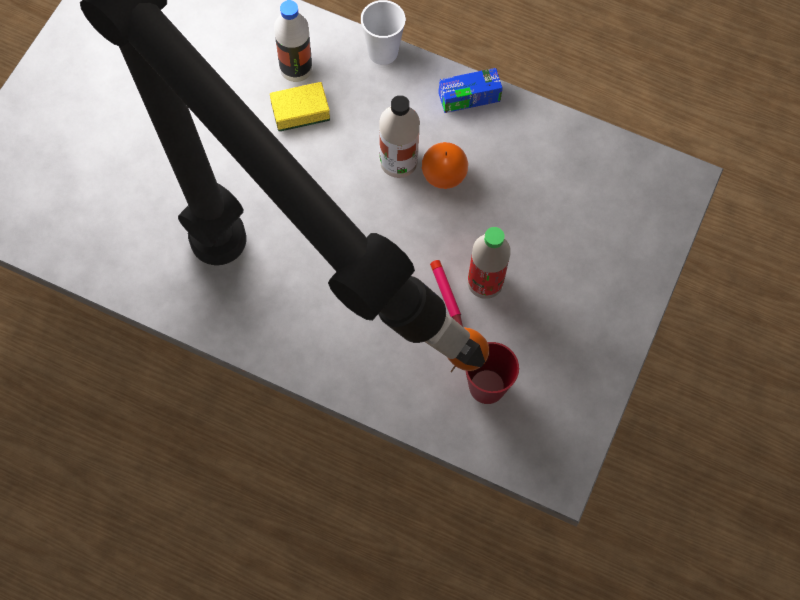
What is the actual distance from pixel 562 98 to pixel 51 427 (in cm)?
148.0

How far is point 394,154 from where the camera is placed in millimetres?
2009

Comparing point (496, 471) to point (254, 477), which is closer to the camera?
point (496, 471)

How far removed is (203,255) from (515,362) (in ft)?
1.775

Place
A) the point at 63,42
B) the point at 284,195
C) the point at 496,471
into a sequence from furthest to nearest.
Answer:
the point at 63,42, the point at 496,471, the point at 284,195

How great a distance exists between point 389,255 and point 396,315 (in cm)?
9.3

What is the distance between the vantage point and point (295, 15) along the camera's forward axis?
2001 mm

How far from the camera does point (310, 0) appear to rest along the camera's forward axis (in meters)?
3.184

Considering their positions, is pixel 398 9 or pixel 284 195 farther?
pixel 398 9

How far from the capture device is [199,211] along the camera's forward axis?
188.0 cm

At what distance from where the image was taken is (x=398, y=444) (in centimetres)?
192.2

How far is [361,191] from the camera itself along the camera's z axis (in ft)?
6.797

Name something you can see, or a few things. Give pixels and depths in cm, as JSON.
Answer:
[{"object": "bottle", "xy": [293, 43], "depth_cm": 204.3}]

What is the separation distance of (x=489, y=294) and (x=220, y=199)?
0.460 meters

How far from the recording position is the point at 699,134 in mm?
3047

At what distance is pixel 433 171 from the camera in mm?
2021

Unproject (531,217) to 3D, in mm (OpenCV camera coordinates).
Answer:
(223, -140, 2057)

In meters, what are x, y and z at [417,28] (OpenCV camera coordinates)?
(0.045, -0.705, 3.155)
